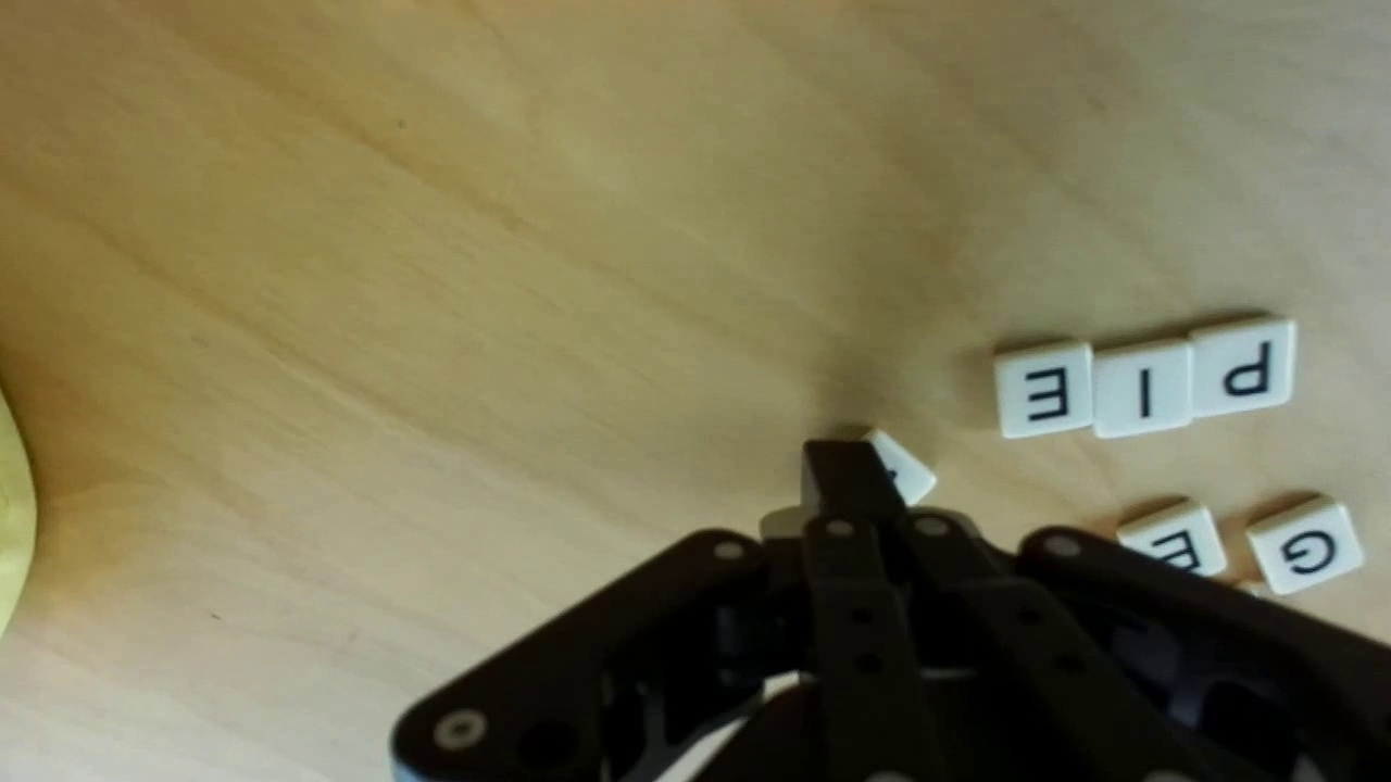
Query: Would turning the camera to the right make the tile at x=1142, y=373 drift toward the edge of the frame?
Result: no
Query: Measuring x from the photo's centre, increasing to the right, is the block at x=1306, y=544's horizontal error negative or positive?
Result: positive
